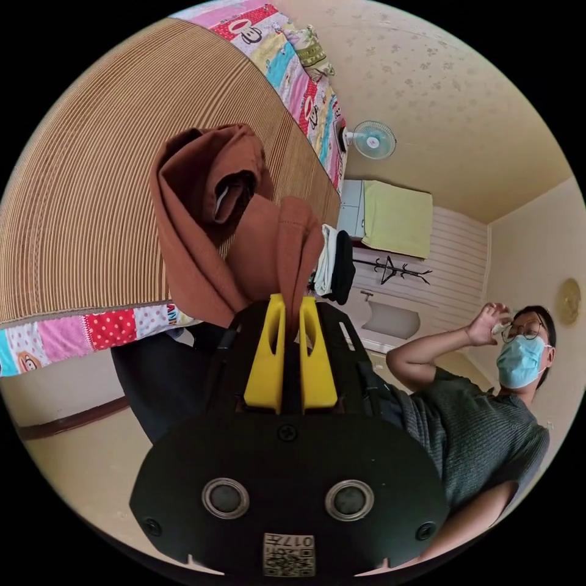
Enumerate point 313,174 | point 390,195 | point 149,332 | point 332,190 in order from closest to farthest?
point 149,332
point 313,174
point 332,190
point 390,195

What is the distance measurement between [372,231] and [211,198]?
7.860ft

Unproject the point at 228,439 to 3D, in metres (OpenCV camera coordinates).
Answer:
(-0.022, 0.046, 0.043)

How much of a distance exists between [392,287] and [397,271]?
0.26 meters

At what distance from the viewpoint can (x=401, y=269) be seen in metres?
2.40

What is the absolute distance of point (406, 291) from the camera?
2.43 meters

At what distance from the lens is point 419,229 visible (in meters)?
2.01

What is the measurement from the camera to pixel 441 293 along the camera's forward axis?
2182mm

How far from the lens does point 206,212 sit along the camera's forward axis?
331 mm

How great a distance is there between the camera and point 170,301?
0.33m

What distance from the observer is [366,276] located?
104.62 inches

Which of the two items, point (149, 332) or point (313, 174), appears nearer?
point (149, 332)

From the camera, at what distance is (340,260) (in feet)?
2.98

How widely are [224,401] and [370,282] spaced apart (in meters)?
2.90

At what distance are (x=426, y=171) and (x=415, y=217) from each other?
0.72 metres

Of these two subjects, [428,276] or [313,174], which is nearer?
[313,174]

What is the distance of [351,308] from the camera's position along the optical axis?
2.83 meters

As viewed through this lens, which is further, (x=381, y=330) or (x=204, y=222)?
(x=381, y=330)

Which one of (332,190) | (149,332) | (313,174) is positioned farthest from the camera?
(332,190)

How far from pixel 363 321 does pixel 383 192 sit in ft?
6.78

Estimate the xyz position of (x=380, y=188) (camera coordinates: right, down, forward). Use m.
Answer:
(1.239, -1.602, 2.000)

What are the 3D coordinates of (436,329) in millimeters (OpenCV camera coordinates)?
(2372, 511, 2288)

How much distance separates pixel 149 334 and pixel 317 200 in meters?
1.05
